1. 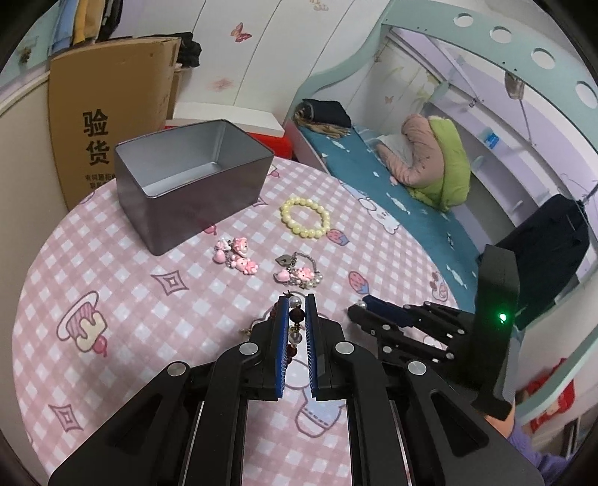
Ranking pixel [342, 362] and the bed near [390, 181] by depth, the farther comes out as the bed near [390, 181].
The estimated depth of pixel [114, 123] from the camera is fifty centimetres.
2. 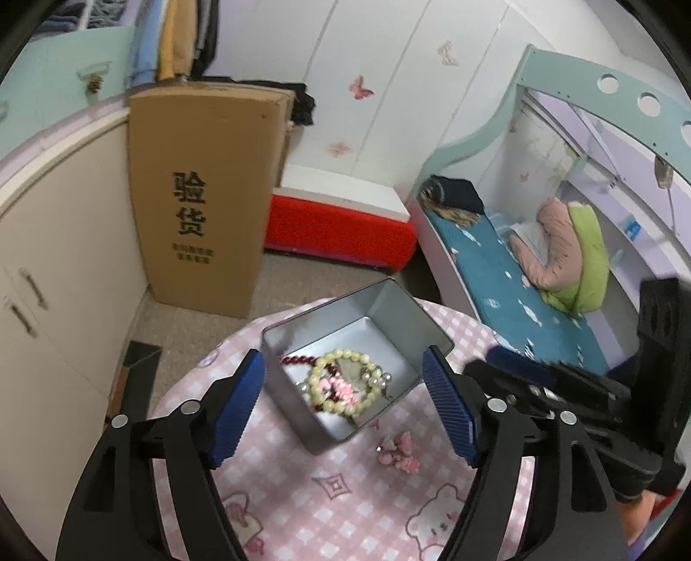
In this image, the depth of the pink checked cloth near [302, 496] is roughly sixteen centimetres.
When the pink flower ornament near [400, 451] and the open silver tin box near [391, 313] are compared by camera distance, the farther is the open silver tin box.
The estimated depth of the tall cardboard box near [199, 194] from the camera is sixty-six centimetres.
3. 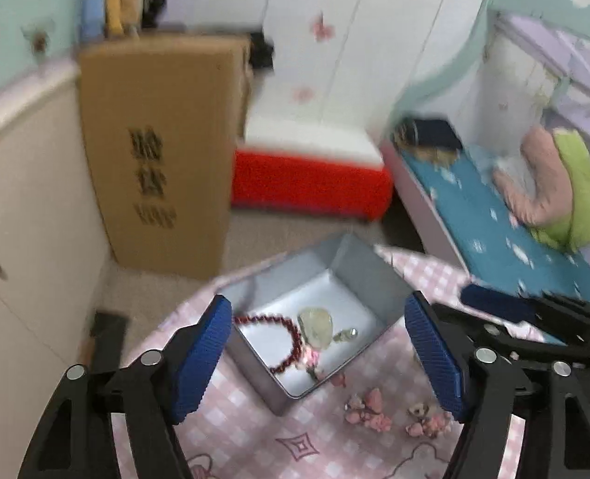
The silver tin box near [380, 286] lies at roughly twenty-six centimetres from the camera.
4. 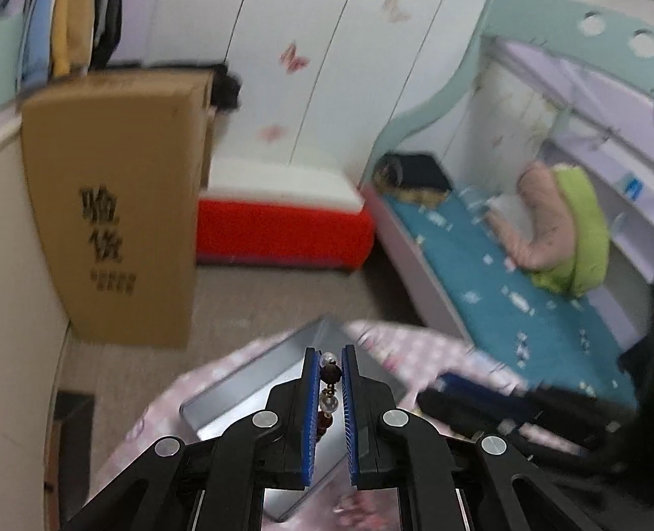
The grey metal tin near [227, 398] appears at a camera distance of twenty centimetres.
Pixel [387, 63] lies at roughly one hundred twenty centimetres from the camera.
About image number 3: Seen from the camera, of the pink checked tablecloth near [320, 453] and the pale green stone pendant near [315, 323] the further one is the pale green stone pendant.
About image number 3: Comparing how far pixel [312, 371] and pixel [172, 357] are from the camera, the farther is pixel [312, 371].
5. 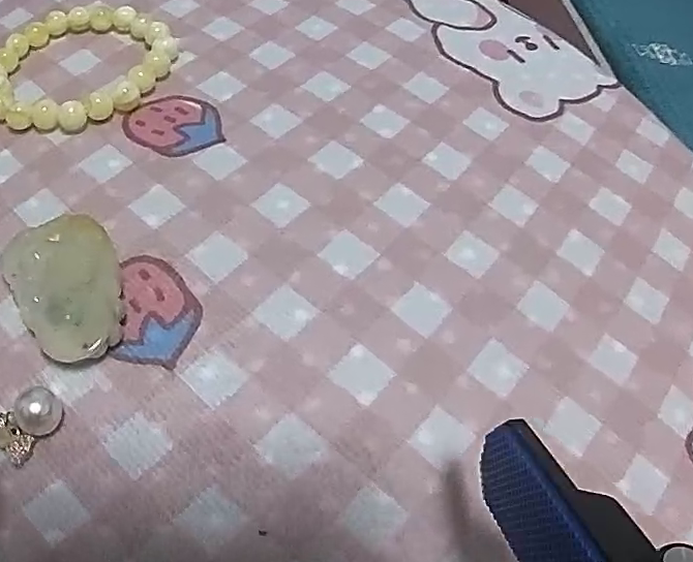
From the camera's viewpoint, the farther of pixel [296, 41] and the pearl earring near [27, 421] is pixel [296, 41].
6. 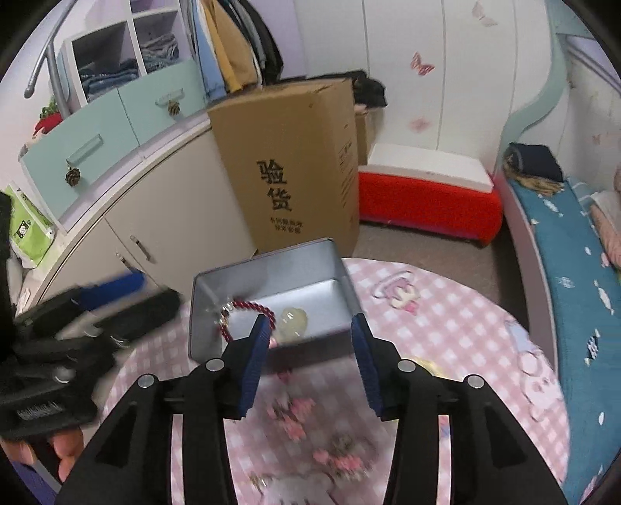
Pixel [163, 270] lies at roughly seventy-two centimetres from the camera.
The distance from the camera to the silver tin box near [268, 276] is twenty-five centimetres.
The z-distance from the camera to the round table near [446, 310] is twenty-three centimetres.
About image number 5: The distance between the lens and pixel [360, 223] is eighteen centimetres.
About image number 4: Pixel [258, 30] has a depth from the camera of ninety-eight centimetres.
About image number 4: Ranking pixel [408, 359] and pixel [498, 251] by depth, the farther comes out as pixel [498, 251].
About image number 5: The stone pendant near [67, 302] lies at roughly fourteen centimetres from the camera.
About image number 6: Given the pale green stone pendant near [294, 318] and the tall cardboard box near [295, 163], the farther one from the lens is the tall cardboard box.
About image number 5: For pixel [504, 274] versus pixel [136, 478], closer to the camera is pixel [136, 478].
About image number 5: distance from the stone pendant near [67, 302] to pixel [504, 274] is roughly eleven centimetres
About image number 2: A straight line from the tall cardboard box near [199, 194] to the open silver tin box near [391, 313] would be sixty-six centimetres long.
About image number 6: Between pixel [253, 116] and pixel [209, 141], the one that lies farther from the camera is pixel [209, 141].
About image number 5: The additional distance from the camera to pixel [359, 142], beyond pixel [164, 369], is five centimetres.
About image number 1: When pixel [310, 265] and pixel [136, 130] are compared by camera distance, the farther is pixel [136, 130].
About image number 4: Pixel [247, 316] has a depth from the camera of one hundred twenty-one centimetres.
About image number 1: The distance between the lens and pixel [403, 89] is one hundred forty-two centimetres.
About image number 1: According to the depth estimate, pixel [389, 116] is one hundred sixty-four centimetres from the camera.
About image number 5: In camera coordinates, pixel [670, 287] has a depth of eighteen centimetres.
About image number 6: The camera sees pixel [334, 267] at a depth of twenty-six centimetres.
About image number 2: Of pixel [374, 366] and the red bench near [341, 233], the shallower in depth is pixel [374, 366].
